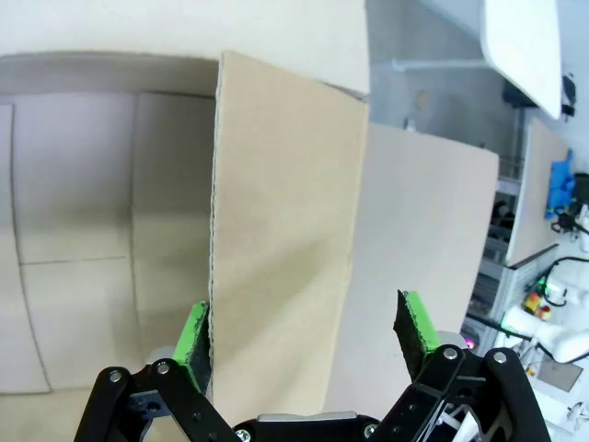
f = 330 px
Q: Say the depth of the box at (75, 231). [millimeters] A rough figure will do. Digits only.
A: 202
Q: What is the depth separation between point (231, 53) and point (220, 293), the farther of the two in millimeters? A rough figure will do. Digits only.
A: 21
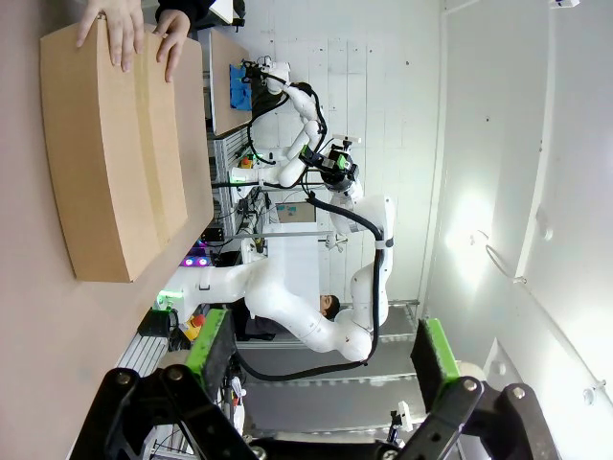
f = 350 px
Q: Say the depth of the box at (116, 154). [millimeters] A rough figure will do. Digits only.
A: 386
Q: What is the depth separation between point (553, 137) and point (281, 354), the farther of the two in millimeters? A rough figure will do. Digits only.
A: 1694
